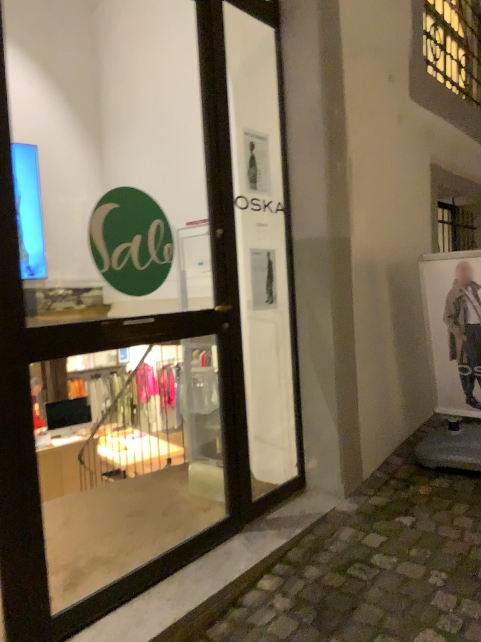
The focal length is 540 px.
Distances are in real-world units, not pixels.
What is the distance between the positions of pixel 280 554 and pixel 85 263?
130 inches

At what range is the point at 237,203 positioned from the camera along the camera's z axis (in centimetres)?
303

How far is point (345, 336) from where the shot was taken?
9.00 ft

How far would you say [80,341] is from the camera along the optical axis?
1.78 meters

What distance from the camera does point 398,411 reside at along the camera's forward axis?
10.7 ft

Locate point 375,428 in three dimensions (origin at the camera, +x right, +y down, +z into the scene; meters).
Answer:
(0.77, 0.65, 3.02)

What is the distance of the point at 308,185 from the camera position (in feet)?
8.69

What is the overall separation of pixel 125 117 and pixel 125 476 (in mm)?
2924

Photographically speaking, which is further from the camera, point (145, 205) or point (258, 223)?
point (258, 223)

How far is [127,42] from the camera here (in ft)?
14.5

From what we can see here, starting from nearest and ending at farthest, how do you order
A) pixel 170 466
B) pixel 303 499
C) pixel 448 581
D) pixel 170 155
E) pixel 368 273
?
pixel 448 581
pixel 303 499
pixel 368 273
pixel 170 466
pixel 170 155

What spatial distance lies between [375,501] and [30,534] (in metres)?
1.62

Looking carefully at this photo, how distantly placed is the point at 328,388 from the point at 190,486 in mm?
944

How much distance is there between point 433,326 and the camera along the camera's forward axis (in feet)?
9.39

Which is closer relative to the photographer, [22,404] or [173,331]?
[22,404]

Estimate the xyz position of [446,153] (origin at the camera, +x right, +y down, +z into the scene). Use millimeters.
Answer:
(1528, -1190, 3971)

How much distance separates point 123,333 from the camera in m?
1.92

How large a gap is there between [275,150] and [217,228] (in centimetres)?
69

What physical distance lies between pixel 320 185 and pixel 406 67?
136cm

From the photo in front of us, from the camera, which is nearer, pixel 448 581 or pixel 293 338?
pixel 448 581

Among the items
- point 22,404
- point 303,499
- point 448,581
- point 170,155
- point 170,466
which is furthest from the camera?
point 170,155

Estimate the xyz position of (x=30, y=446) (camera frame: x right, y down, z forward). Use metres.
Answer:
(-0.64, 0.41, 1.64)

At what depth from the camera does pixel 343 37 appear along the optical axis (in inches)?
107
